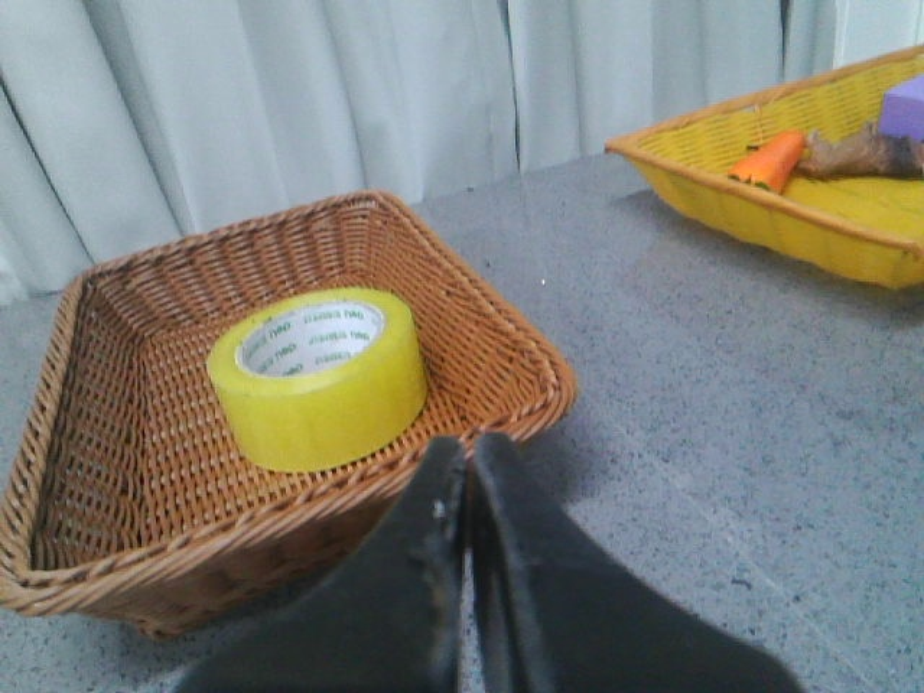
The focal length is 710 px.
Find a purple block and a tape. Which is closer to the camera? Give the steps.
Purple block: at (903, 101), depth ≈ 58.6 cm
Tape: at (319, 378), depth ≈ 34.8 cm
Depths: 34.8 < 58.6
Answer: tape
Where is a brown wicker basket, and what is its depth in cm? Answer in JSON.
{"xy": [139, 520], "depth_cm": 35.6}
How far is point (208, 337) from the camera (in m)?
0.516
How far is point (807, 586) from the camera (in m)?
0.285
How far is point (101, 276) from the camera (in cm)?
51.4
